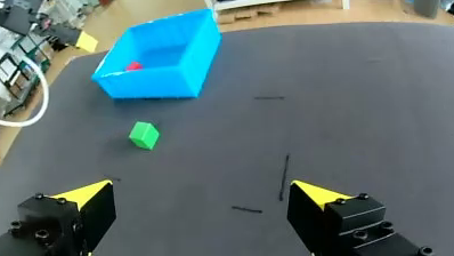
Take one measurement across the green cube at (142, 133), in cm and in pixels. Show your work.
Actual size ≈ 4.6 cm
Endpoints: (131, 128), (157, 141)
Size in the image = √((157 − 131)² + (141 − 128)²) = 29 px
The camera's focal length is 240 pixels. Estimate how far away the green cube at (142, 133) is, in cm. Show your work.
Distance from the camera = focal length × actual size / size in the image = 240 × 4.6 / 29 = 38.1 cm
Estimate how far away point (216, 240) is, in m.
0.243
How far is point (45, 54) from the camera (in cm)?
337.8
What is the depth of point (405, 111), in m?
0.239
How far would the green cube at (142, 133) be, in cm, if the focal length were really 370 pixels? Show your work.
Distance from the camera = focal length × actual size / size in the image = 370 × 4.6 / 29 = 58.7 cm
